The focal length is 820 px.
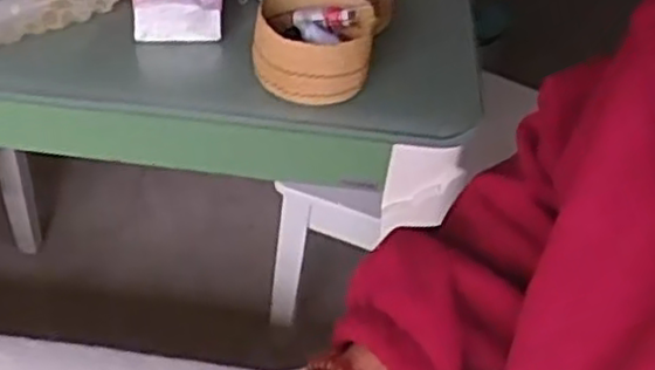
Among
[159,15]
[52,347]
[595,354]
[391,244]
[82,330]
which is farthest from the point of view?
[82,330]

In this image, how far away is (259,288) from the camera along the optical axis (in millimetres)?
1578

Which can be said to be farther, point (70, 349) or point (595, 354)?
point (70, 349)

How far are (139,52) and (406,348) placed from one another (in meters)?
0.544

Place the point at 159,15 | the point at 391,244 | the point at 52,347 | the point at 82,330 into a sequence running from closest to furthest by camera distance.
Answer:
the point at 391,244 → the point at 159,15 → the point at 52,347 → the point at 82,330

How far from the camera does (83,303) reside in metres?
1.517

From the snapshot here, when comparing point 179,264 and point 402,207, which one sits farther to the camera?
point 179,264

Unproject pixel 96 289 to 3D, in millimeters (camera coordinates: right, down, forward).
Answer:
(-434, 197, 1531)

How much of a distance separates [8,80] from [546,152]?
54.0 cm

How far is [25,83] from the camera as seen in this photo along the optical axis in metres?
0.768

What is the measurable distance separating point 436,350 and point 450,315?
18 millimetres

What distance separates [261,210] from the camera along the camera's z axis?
1.628 m

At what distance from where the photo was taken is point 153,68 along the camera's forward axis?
83.2cm

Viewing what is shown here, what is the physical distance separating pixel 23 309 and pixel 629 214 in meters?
1.377

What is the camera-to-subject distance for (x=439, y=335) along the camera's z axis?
398 mm

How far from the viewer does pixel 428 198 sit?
0.826 metres

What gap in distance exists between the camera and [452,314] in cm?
40.1

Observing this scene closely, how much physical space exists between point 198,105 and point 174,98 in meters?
0.025

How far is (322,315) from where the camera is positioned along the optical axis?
156.0 cm

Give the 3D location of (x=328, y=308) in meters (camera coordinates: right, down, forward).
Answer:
(0.000, 0.231, 1.562)

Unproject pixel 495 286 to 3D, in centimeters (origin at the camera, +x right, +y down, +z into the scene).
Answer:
(8.1, 4.9, 41.1)

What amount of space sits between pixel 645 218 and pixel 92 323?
53.43 inches
